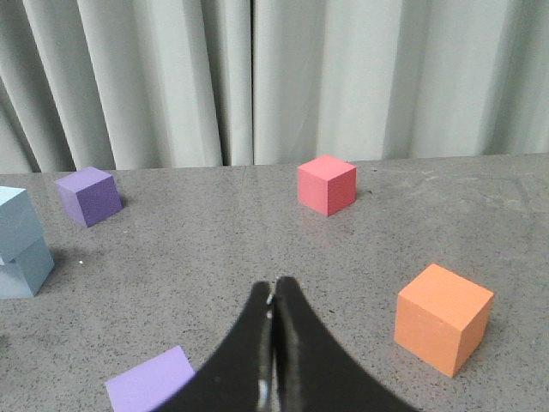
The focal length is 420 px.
**Question:** Teleop here, how wide is the purple textured cube at pixel x=90, y=197 so I can set the jaws in millimeters? Leave out the unit.
**Answer:** 81

**Question:** Not the length, the width: how wide is the orange cube at pixel x=443, y=309 in millimeters? Leave out the unit.
**Answer:** 89

**Question:** Which is closer to where the photo was taken from, the orange cube at pixel x=443, y=309 or the purple textured cube at pixel x=90, y=197?
**Answer:** orange cube

**Question:** Camera-to-blue block at pixel x=21, y=229 range in millimeters? Leave out the unit.
**Answer:** 474

